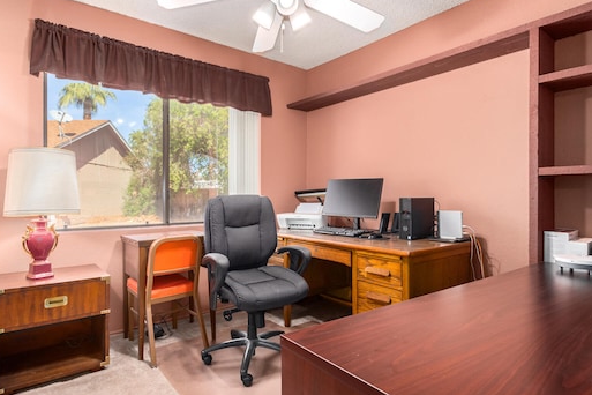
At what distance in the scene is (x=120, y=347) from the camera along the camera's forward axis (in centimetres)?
238

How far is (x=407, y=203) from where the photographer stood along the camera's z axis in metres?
2.52

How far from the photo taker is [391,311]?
3.30 feet

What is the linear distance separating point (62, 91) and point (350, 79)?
97.2 inches

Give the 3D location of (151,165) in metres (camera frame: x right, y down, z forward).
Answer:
(-1.25, -0.27, 2.87)

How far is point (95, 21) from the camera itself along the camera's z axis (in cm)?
248

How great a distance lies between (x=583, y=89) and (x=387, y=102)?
130 cm

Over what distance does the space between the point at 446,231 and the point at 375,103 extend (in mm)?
1321

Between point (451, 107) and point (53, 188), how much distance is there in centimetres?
276

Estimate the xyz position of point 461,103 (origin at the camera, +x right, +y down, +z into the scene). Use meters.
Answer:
(1.19, -0.69, 2.64)

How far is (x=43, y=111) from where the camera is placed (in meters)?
2.29

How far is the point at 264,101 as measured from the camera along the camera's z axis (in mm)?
3423

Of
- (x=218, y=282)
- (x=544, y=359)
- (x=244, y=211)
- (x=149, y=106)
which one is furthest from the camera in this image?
(x=149, y=106)

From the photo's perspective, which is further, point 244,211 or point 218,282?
point 244,211

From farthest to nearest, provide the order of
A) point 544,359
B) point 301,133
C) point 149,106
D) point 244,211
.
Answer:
1. point 301,133
2. point 149,106
3. point 244,211
4. point 544,359

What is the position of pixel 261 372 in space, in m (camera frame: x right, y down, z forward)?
(-0.22, 1.09, 2.12)

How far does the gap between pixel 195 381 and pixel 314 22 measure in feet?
8.92

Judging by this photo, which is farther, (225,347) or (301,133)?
(301,133)

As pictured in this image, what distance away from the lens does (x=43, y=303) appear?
187 centimetres

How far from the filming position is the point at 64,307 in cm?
194

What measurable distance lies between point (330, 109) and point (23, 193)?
2729mm

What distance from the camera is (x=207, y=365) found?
217 centimetres
